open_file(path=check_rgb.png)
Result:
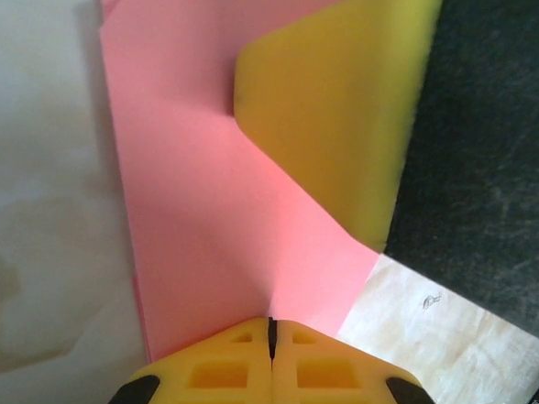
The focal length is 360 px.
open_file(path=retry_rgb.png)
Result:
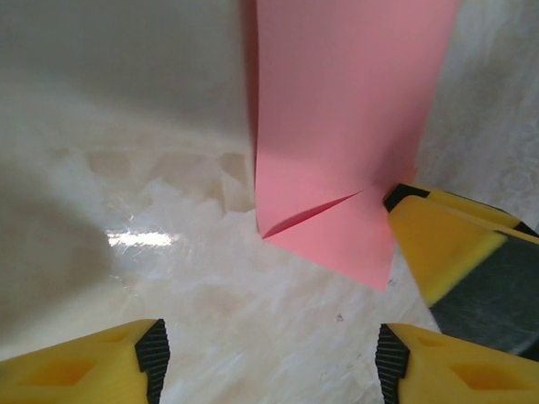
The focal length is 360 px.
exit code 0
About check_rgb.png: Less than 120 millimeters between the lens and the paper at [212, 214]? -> Yes.
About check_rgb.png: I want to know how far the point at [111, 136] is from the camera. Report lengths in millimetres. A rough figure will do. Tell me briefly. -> 61 millimeters, roughly.
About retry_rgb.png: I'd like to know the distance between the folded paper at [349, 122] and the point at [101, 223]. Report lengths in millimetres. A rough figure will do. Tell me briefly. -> Roughly 93 millimeters.
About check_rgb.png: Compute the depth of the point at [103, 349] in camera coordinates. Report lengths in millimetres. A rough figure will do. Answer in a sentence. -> That's 69 millimeters.
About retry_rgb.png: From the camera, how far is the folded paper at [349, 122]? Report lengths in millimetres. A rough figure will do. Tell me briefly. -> Maybe 137 millimeters.
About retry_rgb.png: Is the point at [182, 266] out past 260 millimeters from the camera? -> No.
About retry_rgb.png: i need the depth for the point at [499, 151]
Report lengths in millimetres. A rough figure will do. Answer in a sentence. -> The depth is 268 millimeters.
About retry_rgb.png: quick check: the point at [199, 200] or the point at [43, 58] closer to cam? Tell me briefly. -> The point at [43, 58], it seems.
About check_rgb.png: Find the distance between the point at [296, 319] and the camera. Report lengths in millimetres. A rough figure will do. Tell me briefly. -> 101 millimeters.
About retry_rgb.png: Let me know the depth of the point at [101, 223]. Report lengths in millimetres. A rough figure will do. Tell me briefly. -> 91 millimeters, roughly.
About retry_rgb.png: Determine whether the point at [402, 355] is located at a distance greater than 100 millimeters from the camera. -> No.
